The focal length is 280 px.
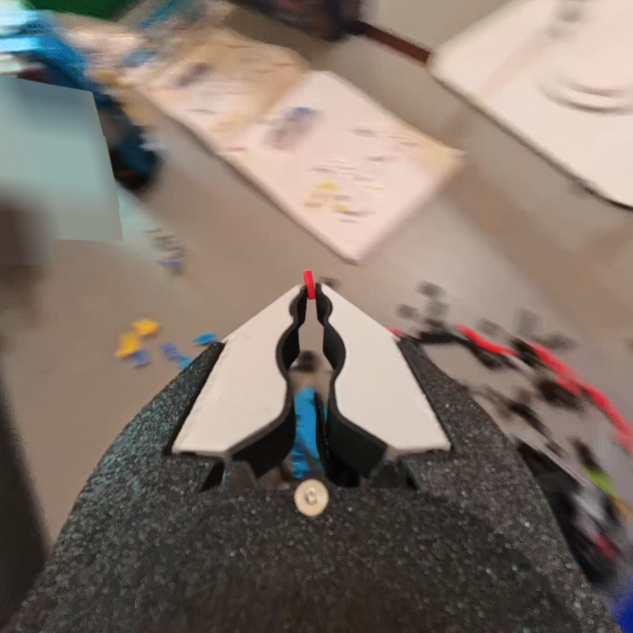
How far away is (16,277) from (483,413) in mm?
422

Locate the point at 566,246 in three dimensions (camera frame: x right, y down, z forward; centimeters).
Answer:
(17.3, -4.8, 19.9)

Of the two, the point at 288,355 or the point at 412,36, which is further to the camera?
the point at 412,36

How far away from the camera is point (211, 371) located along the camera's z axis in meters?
0.084

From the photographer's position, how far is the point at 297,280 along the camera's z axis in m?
0.231

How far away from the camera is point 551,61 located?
0.792ft

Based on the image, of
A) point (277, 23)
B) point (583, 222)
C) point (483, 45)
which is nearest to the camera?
point (583, 222)

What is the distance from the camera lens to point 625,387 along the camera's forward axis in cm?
16.7

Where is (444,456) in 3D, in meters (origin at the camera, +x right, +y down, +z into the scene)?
(0.028, 0.031, 0.062)

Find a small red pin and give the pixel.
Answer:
[308, 284]

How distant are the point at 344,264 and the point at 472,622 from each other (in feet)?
0.675

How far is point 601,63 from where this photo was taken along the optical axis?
0.745ft

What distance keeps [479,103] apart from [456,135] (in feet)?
0.116

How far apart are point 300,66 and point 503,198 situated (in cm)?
25.0

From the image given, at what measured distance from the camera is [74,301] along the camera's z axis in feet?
0.880

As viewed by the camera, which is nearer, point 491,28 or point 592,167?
point 592,167

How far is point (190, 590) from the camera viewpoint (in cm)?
4.1

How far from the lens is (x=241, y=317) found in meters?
0.230
